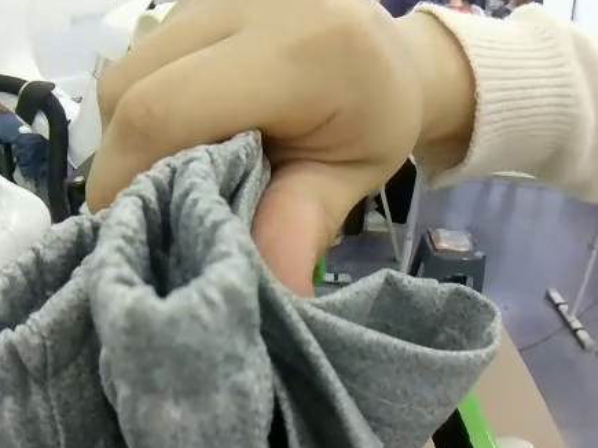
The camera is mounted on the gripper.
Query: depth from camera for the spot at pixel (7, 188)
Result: The spot at pixel (7, 188) lies at roughly 63.3 cm from the camera.
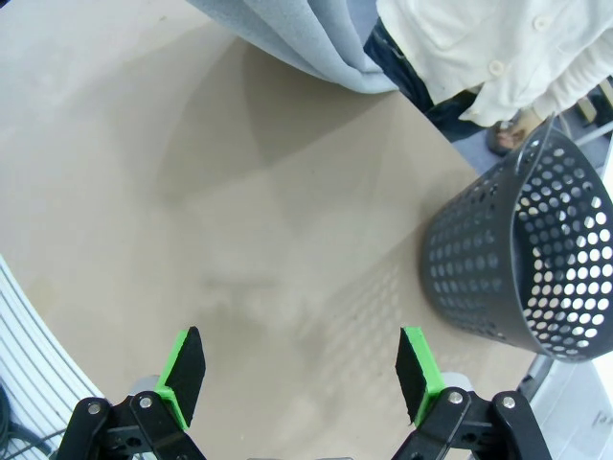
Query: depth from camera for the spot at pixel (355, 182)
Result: The spot at pixel (355, 182) lies at roughly 44.1 cm from the camera.
